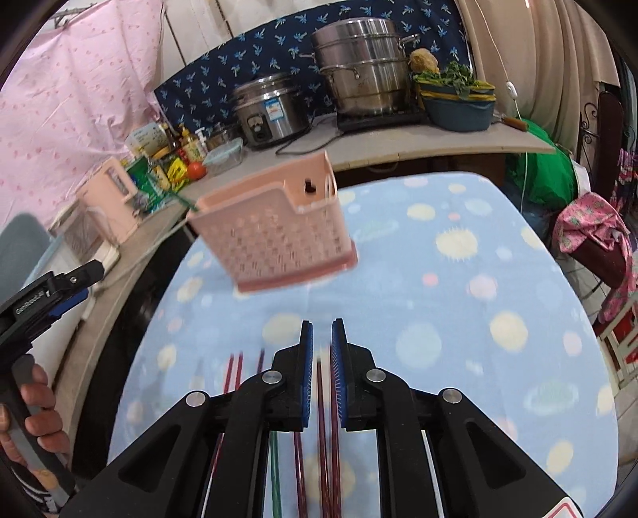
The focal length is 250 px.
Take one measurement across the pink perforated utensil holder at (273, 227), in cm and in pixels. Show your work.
Actual span: about 15.5 cm
Edges: (254, 175), (289, 284)
Apparent span = sqrt((289 - 254)^2 + (284 - 175)^2) = 114 px
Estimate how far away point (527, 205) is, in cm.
62.8
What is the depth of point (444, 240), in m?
0.313
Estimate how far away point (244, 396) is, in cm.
6.6
